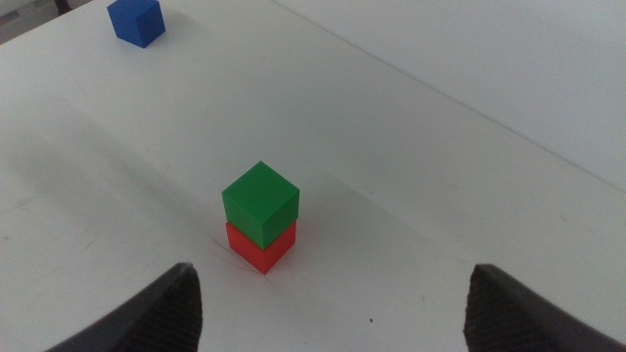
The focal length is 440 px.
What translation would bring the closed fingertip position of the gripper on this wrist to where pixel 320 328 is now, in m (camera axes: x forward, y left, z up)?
(0.319, 0.000, -0.119)

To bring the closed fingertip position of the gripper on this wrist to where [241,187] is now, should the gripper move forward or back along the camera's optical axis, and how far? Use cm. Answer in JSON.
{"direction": "forward", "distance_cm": 27.2}

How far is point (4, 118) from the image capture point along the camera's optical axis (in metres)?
0.555

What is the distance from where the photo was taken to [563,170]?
577 mm

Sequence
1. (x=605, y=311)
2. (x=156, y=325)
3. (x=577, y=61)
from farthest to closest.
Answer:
(x=577, y=61), (x=605, y=311), (x=156, y=325)

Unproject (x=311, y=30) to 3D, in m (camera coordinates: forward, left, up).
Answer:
(0.689, 0.003, 0.224)

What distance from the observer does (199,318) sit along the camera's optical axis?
0.114 m

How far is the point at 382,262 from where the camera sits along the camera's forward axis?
48.5cm

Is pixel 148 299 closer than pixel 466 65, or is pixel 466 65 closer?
pixel 148 299

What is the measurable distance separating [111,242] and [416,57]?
48.5cm

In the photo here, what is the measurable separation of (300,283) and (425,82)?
0.361 m

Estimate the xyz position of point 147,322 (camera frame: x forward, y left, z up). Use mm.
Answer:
(83, 31, -28)

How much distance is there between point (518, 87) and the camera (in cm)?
59.2

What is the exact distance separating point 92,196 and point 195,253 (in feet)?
0.465

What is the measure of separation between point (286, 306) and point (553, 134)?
0.421 meters

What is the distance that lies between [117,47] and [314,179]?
1.155ft

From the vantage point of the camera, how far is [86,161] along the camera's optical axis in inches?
20.79

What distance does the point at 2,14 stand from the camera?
0.713 meters

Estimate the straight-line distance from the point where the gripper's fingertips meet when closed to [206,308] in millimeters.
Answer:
355

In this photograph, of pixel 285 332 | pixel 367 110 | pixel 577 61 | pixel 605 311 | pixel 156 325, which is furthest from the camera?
pixel 367 110

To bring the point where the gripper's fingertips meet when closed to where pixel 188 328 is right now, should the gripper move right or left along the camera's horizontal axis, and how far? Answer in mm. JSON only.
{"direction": "left", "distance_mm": 36}

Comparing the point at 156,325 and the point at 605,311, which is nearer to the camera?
the point at 156,325

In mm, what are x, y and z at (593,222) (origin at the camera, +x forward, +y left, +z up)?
(537, -338, -57)

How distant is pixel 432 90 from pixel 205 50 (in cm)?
33.4

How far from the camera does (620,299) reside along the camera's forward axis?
482mm

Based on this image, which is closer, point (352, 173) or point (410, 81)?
point (352, 173)

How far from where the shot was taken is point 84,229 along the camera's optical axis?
48.0 centimetres
